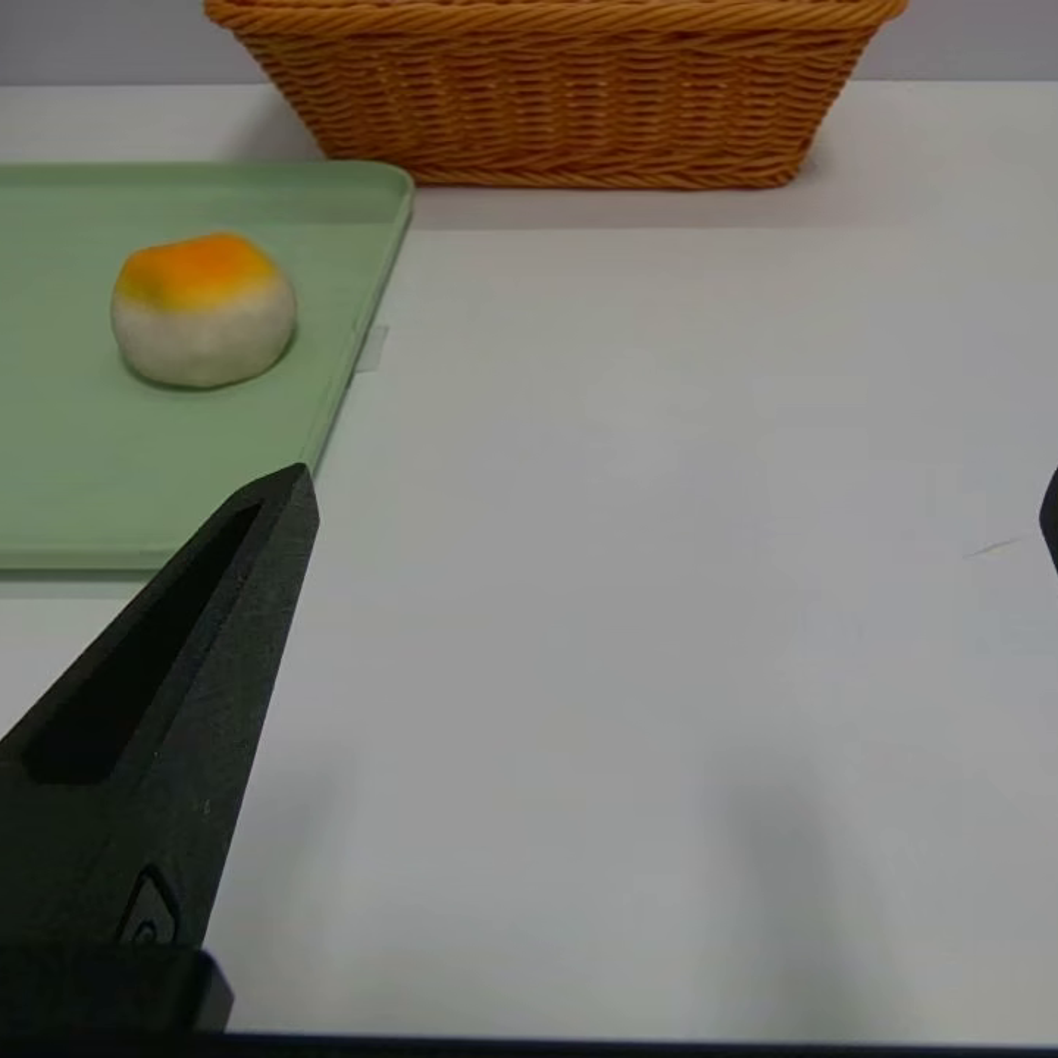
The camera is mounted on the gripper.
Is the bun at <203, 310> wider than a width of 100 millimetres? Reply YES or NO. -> NO
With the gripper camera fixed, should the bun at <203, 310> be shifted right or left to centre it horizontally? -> right
